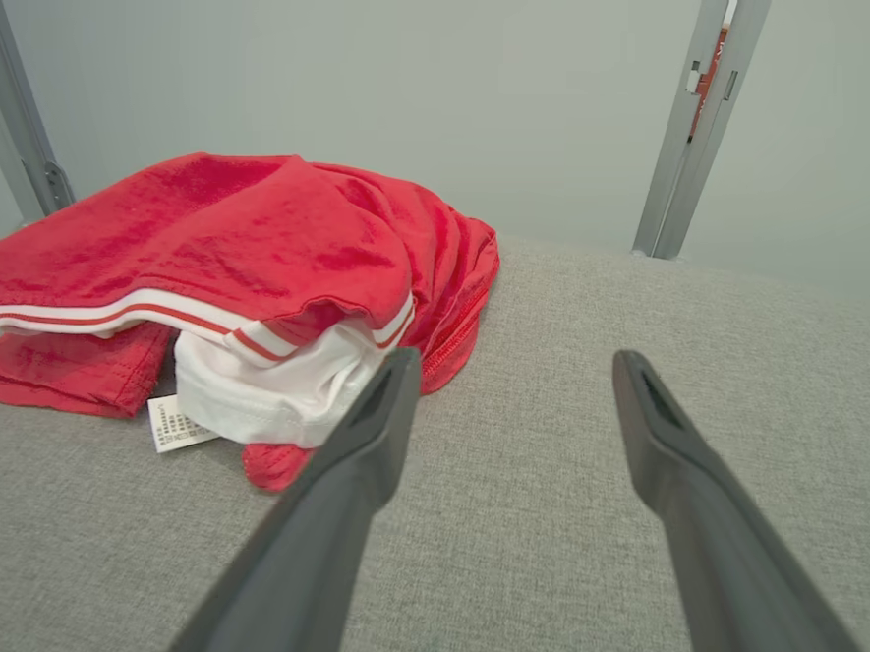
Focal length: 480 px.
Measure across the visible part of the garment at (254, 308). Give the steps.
Actual span ≈ 24.5 cm
Endpoints: (15, 232), (456, 373)
Apparent span = √((456 − 15)² + (373 − 232)²) = 463 px
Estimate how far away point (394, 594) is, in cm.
17.8
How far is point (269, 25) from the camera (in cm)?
64.3
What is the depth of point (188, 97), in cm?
71.2
